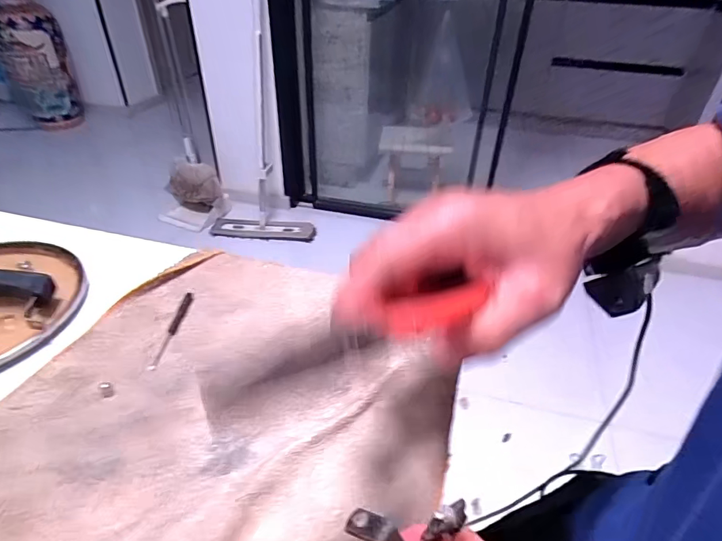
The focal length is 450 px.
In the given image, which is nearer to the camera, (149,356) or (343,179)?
(149,356)

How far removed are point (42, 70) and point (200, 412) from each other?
2568 mm

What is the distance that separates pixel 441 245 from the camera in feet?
0.724

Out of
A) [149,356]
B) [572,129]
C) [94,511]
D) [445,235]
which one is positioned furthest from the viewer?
[572,129]

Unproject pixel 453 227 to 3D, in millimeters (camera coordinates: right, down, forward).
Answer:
(45, -21, 219)

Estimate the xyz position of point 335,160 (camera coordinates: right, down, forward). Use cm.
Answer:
(-11.0, -47.3, 193.9)

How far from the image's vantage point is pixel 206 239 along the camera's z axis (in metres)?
1.711

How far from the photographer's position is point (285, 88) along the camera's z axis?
166.1 cm

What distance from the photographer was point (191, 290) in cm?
40.3

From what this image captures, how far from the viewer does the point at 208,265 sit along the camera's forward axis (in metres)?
0.429

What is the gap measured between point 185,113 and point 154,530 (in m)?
1.640

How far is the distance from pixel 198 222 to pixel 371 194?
2.408 ft

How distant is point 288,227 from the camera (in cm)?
178.4

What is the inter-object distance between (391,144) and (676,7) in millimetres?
1381

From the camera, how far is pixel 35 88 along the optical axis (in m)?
2.206

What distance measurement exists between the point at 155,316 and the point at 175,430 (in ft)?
0.384

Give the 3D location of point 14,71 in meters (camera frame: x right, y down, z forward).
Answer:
(-1.644, -0.944, 2.135)

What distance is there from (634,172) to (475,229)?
0.146 m

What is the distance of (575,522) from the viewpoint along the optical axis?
1.337 feet

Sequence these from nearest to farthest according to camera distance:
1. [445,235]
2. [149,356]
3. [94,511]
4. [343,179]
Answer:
[445,235] < [94,511] < [149,356] < [343,179]

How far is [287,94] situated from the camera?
1684 millimetres

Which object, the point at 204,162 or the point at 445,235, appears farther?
the point at 204,162
